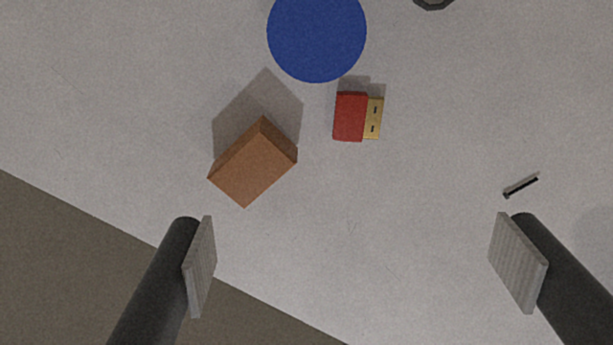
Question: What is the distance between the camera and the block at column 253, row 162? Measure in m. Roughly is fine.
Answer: 0.23

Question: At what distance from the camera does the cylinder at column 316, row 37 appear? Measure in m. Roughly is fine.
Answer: 0.16

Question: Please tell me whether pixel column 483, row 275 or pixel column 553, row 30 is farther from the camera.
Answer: pixel column 483, row 275

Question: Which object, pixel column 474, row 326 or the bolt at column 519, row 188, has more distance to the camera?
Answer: pixel column 474, row 326

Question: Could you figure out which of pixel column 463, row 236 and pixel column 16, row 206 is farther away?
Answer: pixel column 16, row 206

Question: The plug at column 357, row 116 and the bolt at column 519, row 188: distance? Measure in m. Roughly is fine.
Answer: 0.12

